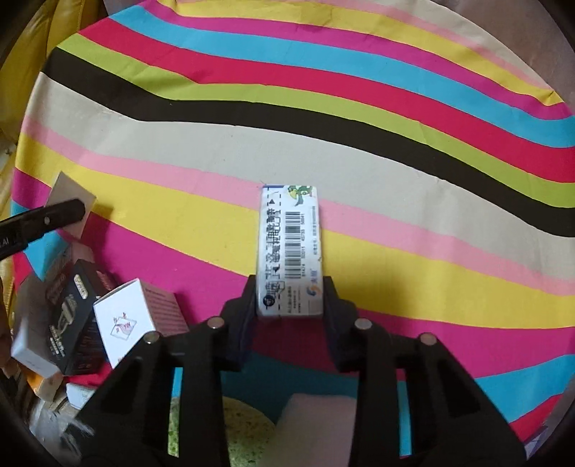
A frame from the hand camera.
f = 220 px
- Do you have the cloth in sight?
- Yep
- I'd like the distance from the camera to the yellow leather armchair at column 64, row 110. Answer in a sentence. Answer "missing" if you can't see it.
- missing
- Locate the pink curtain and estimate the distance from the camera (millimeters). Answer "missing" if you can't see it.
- missing
